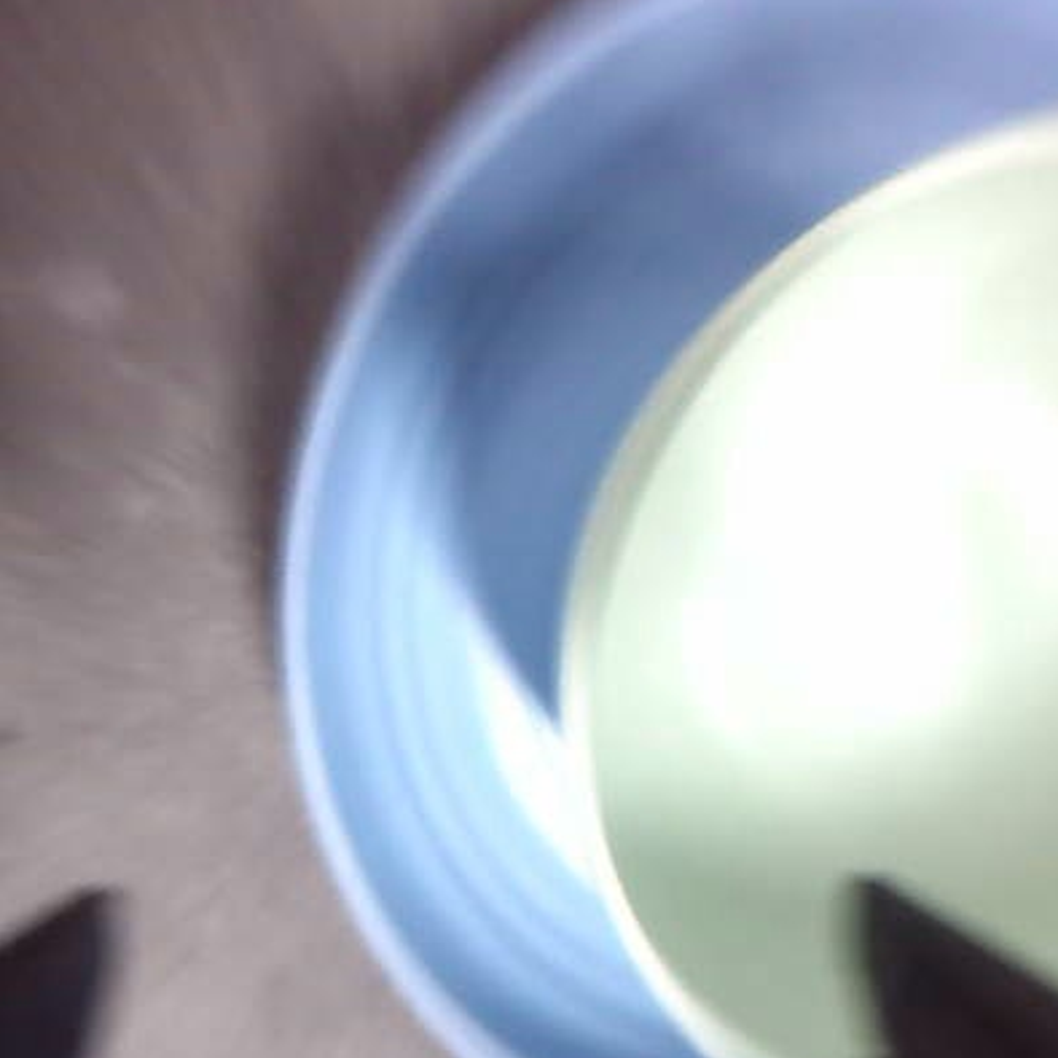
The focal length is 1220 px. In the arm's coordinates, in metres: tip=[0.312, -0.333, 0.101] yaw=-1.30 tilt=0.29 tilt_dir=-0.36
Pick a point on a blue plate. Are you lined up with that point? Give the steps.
Blue plate: pixel (678, 124)
Spot straight below the gripper: (419, 760)
Error right in the image ≈ 0.037 m
Error up in the image ≈ 0.092 m
Image right, in the arm's axes = (cos(yaw), sin(yaw)) = (cos(-1.30), sin(-1.30)) = (0.267, -0.964)
Image up, in the arm's axes = (-sin(yaw), cos(yaw)) = (0.964, 0.267)
Move = error right × image right + error up × image up = 0.037 × (0.267, -0.964) + 0.092 × (0.964, 0.267) = (0.099, -0.011) m
Goal = tip + move = (0.312, -0.333) + (0.099, -0.011) = (0.411, -0.344) m
Length of the move = √(0.099² + (-0.011)²) = 0.100 m
Lined up (within 0.02 m)? 0.100 ≥ 0.02, so no
